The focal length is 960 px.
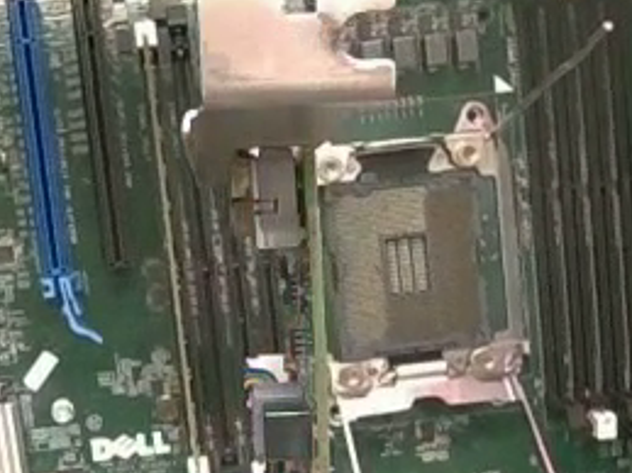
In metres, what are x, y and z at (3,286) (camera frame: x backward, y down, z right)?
(-0.311, 0.016, -0.104)

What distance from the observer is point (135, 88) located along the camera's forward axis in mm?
316

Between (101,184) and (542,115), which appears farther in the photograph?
(542,115)

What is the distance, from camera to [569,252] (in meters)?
0.336

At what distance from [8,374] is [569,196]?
7.80 inches

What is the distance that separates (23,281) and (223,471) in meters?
0.092

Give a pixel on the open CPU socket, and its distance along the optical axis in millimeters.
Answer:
(413, 252), 329 millimeters

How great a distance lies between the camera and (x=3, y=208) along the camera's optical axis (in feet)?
1.020

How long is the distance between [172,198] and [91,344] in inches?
2.19

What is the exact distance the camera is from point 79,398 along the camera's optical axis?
314 mm

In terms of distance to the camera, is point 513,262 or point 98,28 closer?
point 98,28

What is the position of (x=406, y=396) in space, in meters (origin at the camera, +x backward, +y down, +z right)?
(-0.320, 0.053, 0.029)

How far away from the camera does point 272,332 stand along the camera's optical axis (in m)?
0.321

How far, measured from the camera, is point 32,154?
306 millimetres

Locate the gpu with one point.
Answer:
[316,447]

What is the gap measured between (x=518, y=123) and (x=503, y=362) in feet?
0.263

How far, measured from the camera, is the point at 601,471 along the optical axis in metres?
0.341

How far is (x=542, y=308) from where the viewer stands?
0.335m
